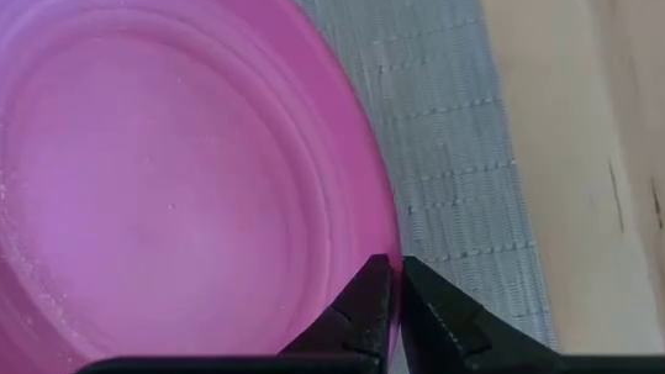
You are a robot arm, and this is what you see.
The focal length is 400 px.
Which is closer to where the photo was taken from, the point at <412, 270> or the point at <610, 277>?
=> the point at <412, 270>
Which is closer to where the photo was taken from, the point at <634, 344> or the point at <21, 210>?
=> the point at <634, 344>
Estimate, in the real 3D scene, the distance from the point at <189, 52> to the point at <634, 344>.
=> ~183 mm
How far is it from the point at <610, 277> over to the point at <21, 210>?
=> ~217 mm
